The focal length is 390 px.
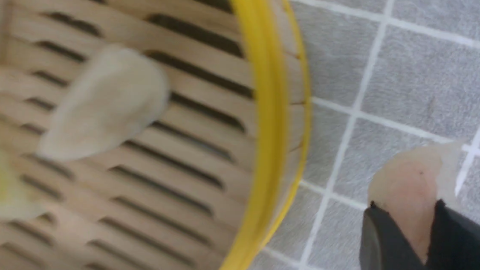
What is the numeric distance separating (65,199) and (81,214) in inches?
0.42

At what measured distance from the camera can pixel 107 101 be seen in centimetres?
15.0

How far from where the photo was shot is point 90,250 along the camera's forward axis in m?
0.185

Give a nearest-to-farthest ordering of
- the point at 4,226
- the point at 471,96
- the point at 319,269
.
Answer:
the point at 471,96 < the point at 319,269 < the point at 4,226

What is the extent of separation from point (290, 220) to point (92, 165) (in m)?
0.094

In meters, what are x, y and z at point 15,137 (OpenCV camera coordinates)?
(-0.106, 0.001, 0.188)

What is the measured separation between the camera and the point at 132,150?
6.75 inches

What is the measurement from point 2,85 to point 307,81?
14.0cm

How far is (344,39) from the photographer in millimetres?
158

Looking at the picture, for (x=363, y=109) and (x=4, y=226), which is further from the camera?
(x=4, y=226)

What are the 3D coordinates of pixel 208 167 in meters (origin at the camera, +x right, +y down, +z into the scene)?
(-0.013, 0.014, 0.161)

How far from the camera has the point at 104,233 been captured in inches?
7.15

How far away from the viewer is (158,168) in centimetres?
16.9

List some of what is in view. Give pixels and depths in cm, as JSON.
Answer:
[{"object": "pale pink crescent dumpling", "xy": [404, 183], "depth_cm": 12.7}]

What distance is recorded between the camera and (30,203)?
0.190 meters

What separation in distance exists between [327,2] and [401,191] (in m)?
0.081

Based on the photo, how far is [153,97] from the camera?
0.505ft

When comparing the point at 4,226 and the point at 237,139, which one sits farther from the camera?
the point at 4,226
